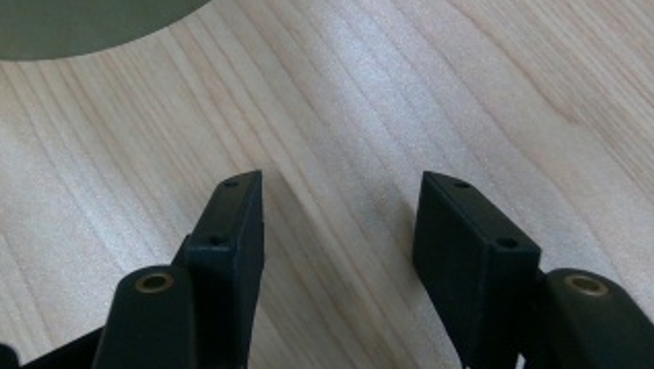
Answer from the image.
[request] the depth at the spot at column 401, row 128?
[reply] Depth: 12.1 cm.
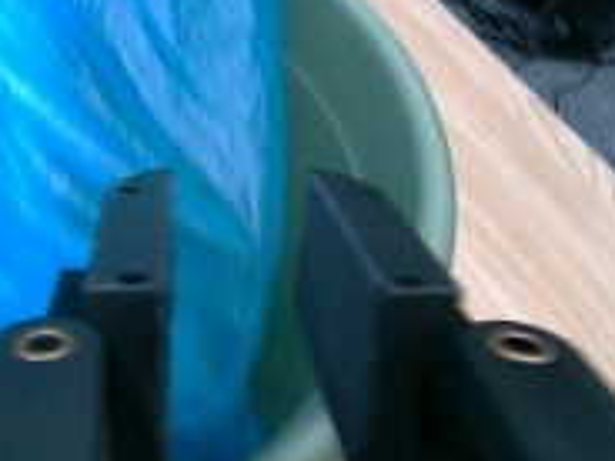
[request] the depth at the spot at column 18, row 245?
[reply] Depth: 12.9 cm.
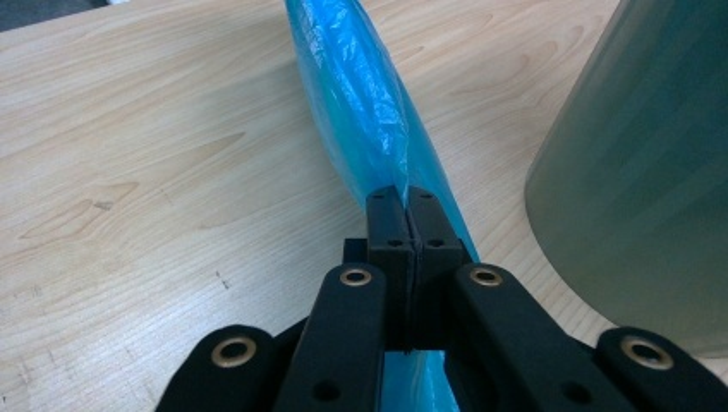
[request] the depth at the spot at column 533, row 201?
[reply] Depth: 23.0 cm.
